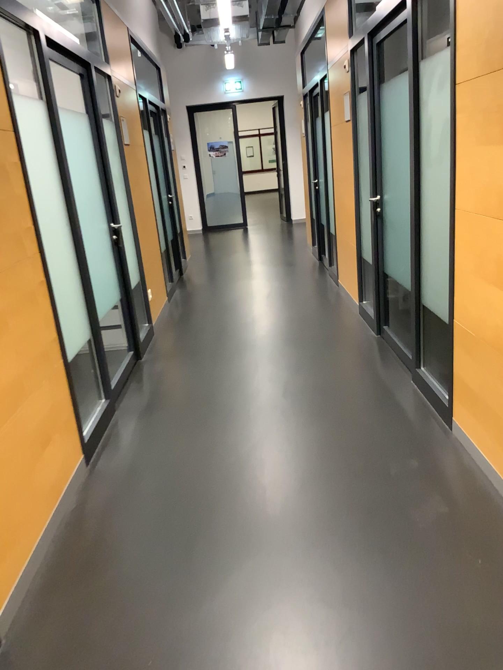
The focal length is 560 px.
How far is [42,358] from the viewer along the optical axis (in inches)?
89.9

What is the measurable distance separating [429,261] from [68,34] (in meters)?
2.38

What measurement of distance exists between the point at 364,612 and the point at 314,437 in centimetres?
115

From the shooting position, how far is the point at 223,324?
488cm

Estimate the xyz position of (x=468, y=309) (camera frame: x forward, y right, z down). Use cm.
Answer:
(237, 93, -8)

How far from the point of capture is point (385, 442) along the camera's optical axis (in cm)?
269

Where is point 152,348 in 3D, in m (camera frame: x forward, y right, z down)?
(4.42, -0.78, 0.16)

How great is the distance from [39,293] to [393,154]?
2.40 meters

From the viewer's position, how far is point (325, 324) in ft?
15.0

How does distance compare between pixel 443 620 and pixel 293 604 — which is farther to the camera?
pixel 293 604

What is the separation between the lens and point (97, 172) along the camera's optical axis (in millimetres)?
3746

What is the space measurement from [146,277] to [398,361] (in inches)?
91.0

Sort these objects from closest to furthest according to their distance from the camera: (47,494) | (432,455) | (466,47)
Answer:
(466,47) → (47,494) → (432,455)

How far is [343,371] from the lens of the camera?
360 cm

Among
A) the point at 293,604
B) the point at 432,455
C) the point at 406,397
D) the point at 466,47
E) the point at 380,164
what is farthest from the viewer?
the point at 380,164

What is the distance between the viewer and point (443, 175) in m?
2.75

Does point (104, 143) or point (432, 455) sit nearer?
point (432, 455)

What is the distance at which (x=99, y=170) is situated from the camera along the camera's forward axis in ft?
12.4

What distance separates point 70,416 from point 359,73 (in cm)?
306

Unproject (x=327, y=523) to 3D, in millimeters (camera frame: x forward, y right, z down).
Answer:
(2148, 297, 754)

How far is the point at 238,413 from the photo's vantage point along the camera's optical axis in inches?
126

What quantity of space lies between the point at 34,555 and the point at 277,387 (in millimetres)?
1769

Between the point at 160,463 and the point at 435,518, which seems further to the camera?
the point at 160,463
